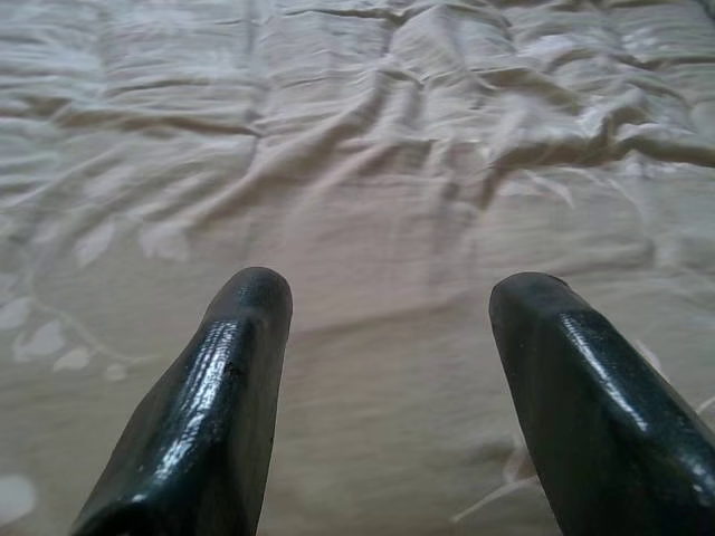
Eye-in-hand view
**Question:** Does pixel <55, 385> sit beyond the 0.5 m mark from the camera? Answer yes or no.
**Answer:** no

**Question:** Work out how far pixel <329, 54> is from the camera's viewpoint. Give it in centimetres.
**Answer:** 44.1 cm

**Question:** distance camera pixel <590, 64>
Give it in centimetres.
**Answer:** 48.1 cm

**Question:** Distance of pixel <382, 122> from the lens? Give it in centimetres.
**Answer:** 37.6 cm

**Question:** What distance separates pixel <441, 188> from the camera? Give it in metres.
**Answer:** 0.333 m

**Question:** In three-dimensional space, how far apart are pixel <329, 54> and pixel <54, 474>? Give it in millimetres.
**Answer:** 402 mm

